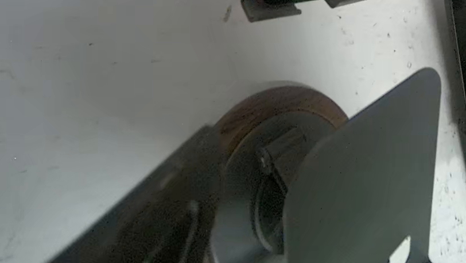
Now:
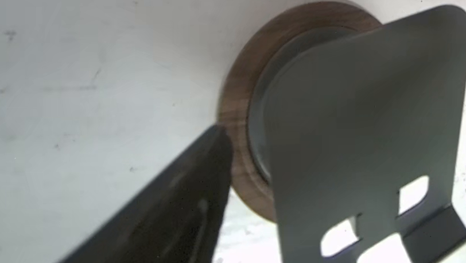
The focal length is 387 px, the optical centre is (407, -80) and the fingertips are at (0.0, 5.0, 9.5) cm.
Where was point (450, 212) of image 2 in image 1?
out of view
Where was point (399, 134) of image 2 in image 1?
[390, 199]
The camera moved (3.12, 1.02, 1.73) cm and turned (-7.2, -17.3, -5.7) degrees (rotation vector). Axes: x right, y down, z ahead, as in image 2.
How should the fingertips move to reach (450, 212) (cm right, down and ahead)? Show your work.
In image 1: out of view, so can't triangulate
Estimated depth ≈ 15.7 cm
Right of the camera ≈ 1.7 cm
Down from the camera ≈ 11.1 cm
From the fingertips = (right, down, depth) − fingertips = (1.7, 11.1, 15.7) − (0.0, 5.0, 9.5) = (1.7, 6.1, 6.2) cm
Between the fingers? no
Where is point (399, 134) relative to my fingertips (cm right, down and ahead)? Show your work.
In image 1: (390, 199)
Lens distortion: small
Corrected for the turn = (390, 199) rotated by (7.2, 17.3, 5.7) degrees = (481, 139)
Parallax in x = 481 − 399 = 82 px
Pixels from centre = 481 − 407 = 74 px
Depth = (focal length × move right − pixels from centre × move ahead) / parallax = (387 × 3.12 − 74 × 1.73) / 82 = (1207.44 − 128.02) / 82 = 1079.42 / 82 = 13.2 cm
Right of the camera ≈ -0.3 cm
Down from the camera ≈ 6.8 cm
From the fingertips = (right, down, depth) − fingertips = (-0.3, 6.8, 13.2) − (0.0, 5.0, 9.5) = (-0.3, 1.8, 3.7) cm
Between the fingers? no
